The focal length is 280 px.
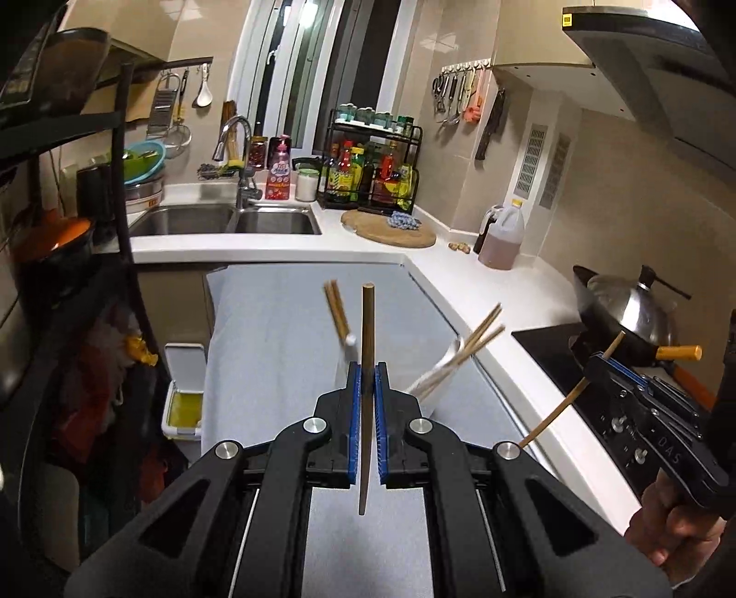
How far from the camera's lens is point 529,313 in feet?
2.20

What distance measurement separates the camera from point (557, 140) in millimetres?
708

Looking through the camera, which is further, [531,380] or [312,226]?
[312,226]

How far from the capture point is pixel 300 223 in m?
1.00

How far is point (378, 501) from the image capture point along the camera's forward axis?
28.7cm

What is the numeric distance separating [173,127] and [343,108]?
73.0 cm

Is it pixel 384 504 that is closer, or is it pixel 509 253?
pixel 384 504

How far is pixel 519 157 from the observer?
0.85 metres

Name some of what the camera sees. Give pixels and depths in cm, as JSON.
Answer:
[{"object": "grey table", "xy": [276, 345], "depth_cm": 48.7}]

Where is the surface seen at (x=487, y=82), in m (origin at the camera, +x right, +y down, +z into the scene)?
(0.397, -0.724, 0.676)

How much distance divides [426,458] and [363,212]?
42.16 inches

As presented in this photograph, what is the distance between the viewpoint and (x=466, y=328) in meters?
0.57

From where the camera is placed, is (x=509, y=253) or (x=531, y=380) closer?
(x=531, y=380)

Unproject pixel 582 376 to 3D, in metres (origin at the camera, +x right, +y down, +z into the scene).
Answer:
(0.467, 0.169, 0.469)

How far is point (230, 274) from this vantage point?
2.139 ft

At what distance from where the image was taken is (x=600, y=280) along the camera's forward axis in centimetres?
46.9

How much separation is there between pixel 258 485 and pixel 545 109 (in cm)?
116.5

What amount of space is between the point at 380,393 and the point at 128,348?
92.7 centimetres
